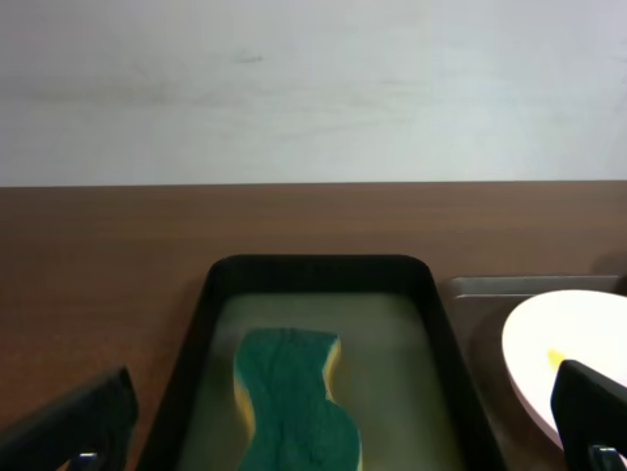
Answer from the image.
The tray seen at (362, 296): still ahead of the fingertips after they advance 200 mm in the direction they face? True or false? True.
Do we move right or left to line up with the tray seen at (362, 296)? Right.
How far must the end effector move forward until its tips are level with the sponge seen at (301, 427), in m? 0.098 m.
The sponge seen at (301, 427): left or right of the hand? Left.
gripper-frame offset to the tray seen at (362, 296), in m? Right: 0.014 m / down: 0.148 m / forward: 0.255 m.
